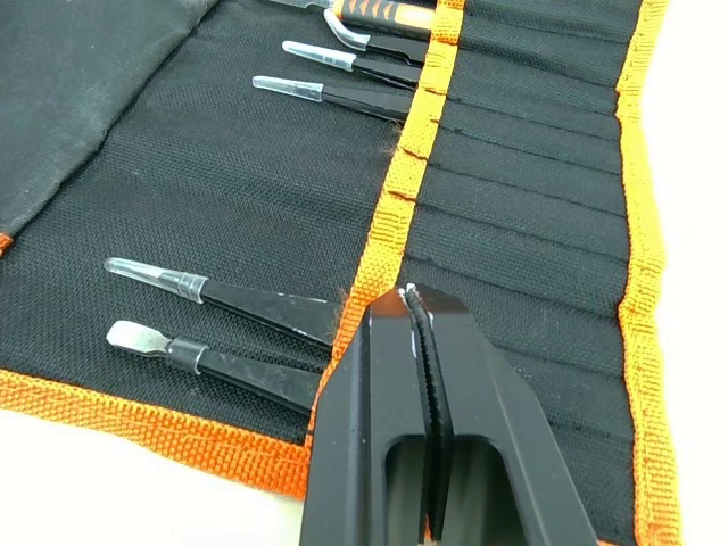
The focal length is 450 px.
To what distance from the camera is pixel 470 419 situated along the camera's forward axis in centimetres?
5.9

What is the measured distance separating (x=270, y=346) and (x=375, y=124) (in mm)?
83

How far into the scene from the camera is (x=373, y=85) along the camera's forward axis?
0.160m

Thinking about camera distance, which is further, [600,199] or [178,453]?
[600,199]

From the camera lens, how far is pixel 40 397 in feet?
0.327

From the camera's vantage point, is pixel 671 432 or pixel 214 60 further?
pixel 214 60

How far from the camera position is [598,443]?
10.0 cm

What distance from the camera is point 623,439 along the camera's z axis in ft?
0.329

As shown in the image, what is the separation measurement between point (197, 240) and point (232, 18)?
10.4 centimetres

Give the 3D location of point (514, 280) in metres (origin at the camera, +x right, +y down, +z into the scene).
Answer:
(0.040, 0.003, 0.119)

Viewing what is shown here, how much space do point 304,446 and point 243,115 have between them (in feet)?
0.351

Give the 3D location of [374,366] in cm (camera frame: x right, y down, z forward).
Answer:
(0.2, 1.4, 6.6)

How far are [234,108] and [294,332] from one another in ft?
0.281

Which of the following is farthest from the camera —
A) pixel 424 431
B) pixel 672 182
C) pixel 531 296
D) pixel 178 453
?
pixel 672 182

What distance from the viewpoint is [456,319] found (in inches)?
2.98

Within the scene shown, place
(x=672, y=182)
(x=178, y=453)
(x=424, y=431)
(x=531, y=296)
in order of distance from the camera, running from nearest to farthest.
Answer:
1. (x=424, y=431)
2. (x=178, y=453)
3. (x=531, y=296)
4. (x=672, y=182)

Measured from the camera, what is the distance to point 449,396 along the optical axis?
62 millimetres

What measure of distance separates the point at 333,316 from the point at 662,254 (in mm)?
94

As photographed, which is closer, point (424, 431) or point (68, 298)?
point (424, 431)

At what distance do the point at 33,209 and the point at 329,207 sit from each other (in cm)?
8.1

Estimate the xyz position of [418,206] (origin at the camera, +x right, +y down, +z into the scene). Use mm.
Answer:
(15, -18, 130)

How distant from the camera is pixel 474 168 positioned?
14.0 centimetres

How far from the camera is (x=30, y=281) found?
113 millimetres
